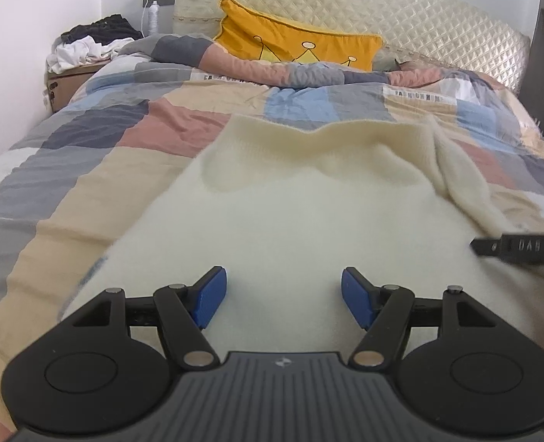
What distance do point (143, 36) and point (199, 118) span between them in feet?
3.11

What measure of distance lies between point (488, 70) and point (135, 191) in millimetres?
1568

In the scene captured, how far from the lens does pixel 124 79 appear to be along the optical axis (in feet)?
2.11

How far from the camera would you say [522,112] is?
2.484 feet

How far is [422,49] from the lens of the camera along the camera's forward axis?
993 mm

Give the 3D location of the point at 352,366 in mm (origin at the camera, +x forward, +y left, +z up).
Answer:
(61, -18, -35)

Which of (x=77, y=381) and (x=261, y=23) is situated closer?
(x=77, y=381)

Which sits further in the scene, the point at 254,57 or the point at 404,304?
the point at 254,57

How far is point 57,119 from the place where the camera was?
479 millimetres

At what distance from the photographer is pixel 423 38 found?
0.96m

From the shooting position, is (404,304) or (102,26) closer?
(404,304)

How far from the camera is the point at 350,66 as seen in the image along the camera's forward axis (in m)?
0.88

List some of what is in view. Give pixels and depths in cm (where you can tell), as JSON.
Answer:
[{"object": "brown cardboard box", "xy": [60, 87], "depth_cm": 81.3}, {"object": "fuzzy cream knitted sweater", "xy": [285, 211]}, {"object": "checked patchwork quilt", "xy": [104, 149], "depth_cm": 40.1}]

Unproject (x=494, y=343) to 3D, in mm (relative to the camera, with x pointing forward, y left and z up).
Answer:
(55, -58, -34)

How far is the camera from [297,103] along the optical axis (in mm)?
630

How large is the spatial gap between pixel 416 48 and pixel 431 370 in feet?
4.48

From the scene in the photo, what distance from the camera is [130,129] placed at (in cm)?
44.5

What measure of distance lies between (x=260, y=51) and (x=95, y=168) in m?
0.74
